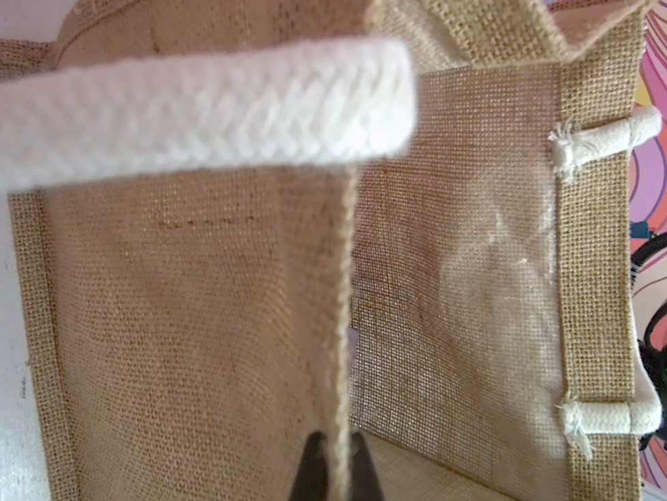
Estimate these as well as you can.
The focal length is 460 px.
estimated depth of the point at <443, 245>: 23.9 centimeters
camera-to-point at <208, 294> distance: 14.8 centimeters
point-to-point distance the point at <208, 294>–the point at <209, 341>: 1.6 centimeters
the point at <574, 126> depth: 20.7 centimeters
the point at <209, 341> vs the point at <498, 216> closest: the point at <209, 341>
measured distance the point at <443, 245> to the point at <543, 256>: 4.7 centimeters
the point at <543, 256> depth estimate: 22.4 centimeters
